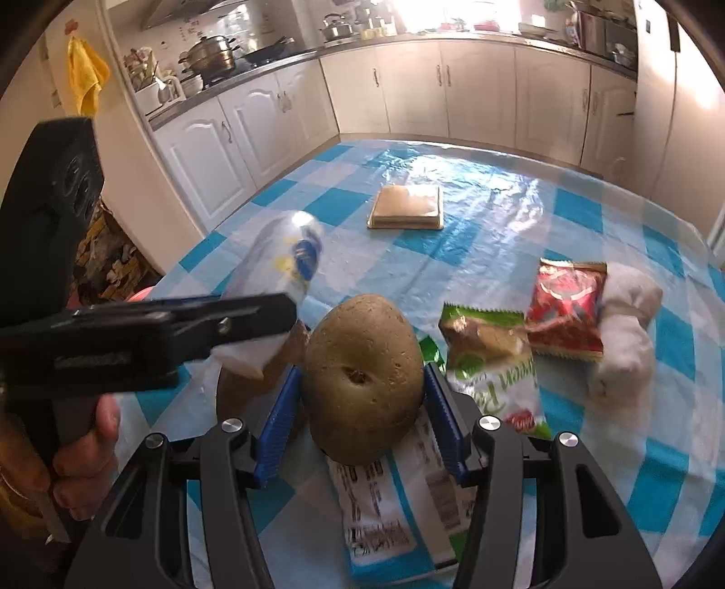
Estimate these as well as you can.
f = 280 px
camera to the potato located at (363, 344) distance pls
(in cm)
~10.8 centimeters
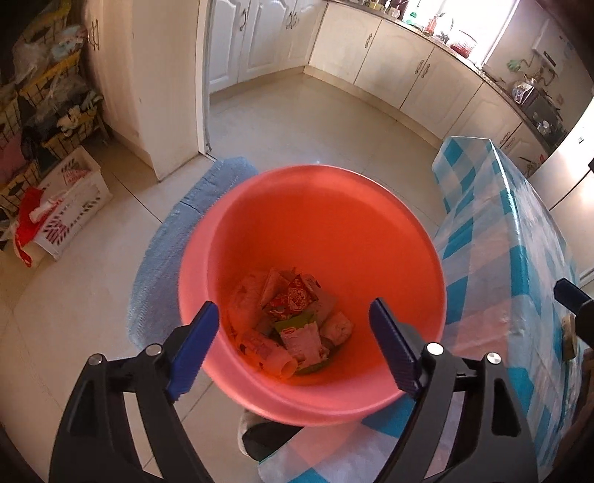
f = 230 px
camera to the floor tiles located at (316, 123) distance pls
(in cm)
~114.9 centimeters
